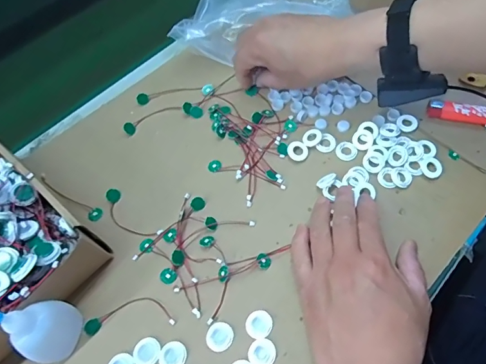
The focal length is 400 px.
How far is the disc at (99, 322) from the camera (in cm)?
35.7
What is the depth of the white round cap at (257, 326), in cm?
34.9
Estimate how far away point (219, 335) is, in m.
0.342
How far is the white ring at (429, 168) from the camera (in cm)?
42.0
